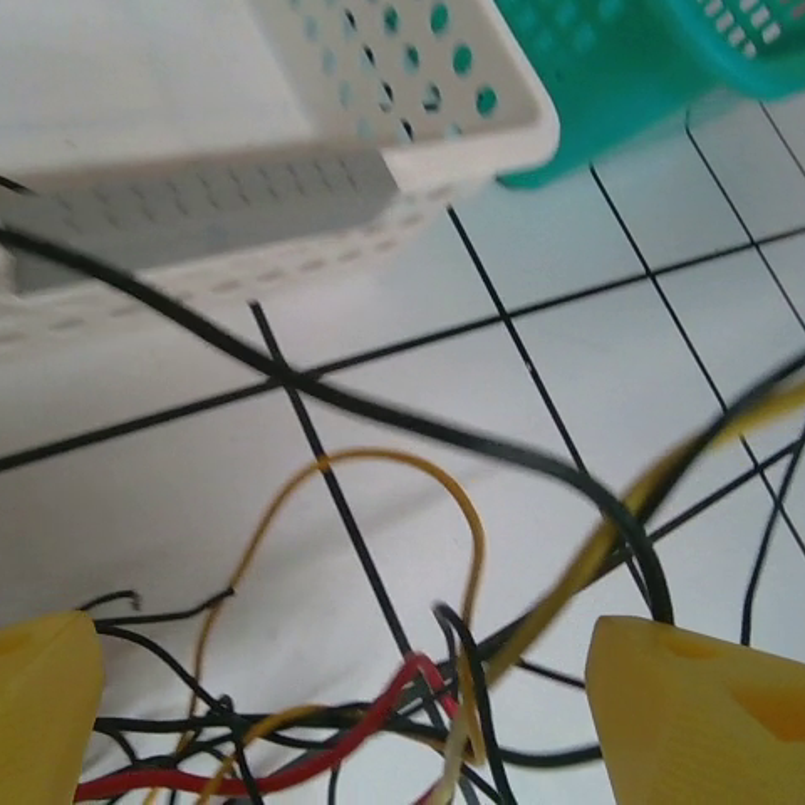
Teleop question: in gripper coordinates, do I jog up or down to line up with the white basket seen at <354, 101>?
Up.
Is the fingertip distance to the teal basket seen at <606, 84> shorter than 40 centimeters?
Yes.
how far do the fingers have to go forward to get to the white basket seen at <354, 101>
Approximately 183 millimeters.
